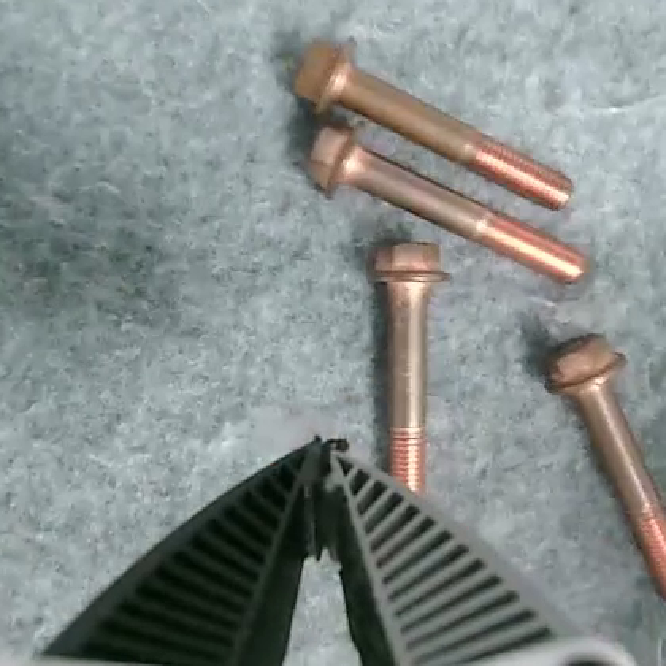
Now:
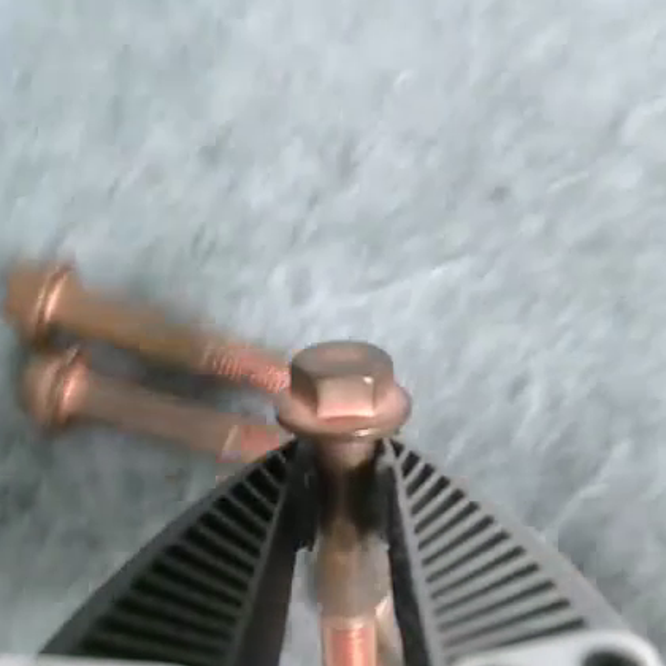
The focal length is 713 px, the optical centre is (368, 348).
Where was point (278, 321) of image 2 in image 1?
[530, 120]
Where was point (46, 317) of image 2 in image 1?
[327, 94]
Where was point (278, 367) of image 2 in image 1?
[528, 163]
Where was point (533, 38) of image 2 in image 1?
out of view
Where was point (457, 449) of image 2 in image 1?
out of view
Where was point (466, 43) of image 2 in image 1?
out of view
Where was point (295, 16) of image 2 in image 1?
out of view
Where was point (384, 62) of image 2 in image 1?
out of view
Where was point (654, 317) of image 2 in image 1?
out of view
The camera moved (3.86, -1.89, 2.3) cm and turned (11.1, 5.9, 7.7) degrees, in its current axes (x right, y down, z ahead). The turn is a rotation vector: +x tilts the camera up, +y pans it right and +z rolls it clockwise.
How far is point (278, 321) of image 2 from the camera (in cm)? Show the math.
Match in image 1: (530, 120)
Lens distortion: small
With the camera's turn undone = (530, 120) rotated by (-11.1, -5.9, -7.7) degrees = (428, 254)
Parallax in x = 428 − 278 = 150 px
Pixels from centre = 428 − 368 = 60 px
Depth = (focal length × move right − pixels from centre × move ahead) ÷ parallax = (713 × 3.86 − 60 × 2.3) ÷ 150 = (2752.18 − 138) ÷ 150 = 2614.18 ÷ 150 = 17.4 cm
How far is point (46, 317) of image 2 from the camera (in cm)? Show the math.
Match in image 1: (327, 94)
Lens distortion: small
With the camera's turn undone = (327, 94) rotated by (-11.1, -5.9, -7.7) degrees = (233, 251)
Parallax in x = 233 − 46 = 187 px
Pixels from centre = 233 − 368 = -135 px
Depth = (focal length × move right − pixels from centre × move ahead) ÷ parallax = (713 × 3.86 − (-135) × 2.3) ÷ 187 = (2752.18 − (-310.5)) ÷ 187 = 3062.68 ÷ 187 = 16.4 cm
